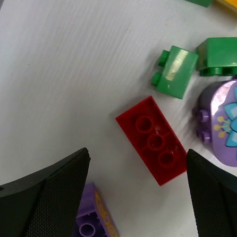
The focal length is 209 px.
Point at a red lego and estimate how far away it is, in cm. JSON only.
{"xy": [156, 141], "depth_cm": 15.8}
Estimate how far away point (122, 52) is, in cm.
16.6
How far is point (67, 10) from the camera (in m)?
0.160
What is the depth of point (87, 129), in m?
0.176
